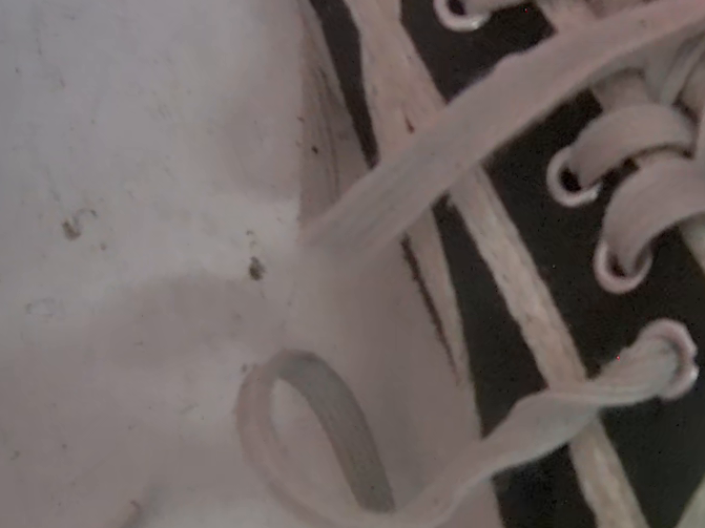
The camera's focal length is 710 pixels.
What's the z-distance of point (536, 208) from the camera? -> Roughly 3.7 inches
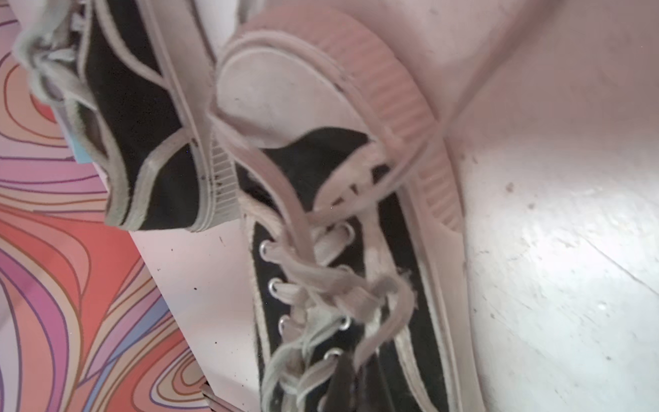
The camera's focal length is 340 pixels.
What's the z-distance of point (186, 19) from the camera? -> Roughly 7.9 inches
